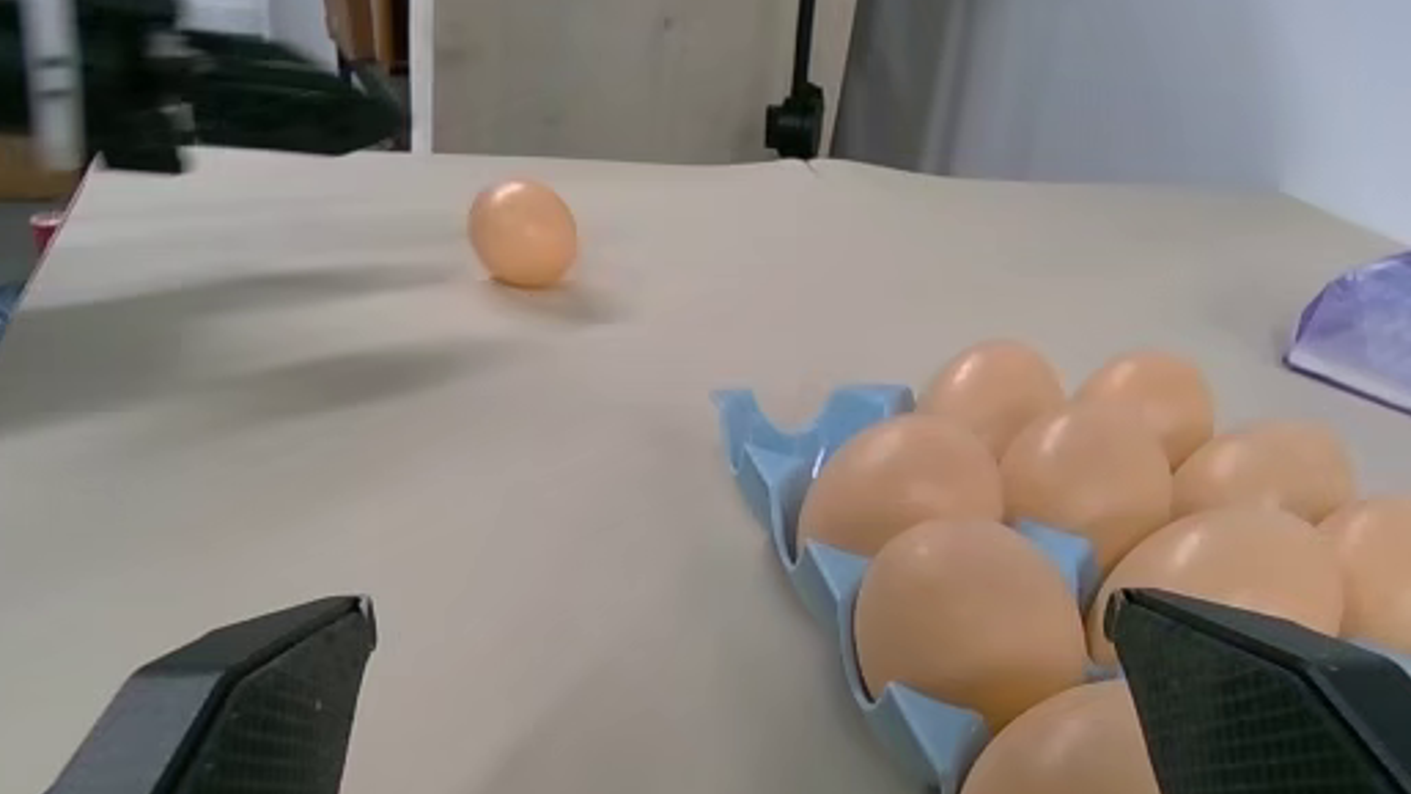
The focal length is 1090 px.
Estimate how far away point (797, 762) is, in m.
0.221
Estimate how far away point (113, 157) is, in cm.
34.3
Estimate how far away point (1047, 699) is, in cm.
19.4
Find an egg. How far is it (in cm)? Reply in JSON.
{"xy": [967, 619], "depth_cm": 19.6}
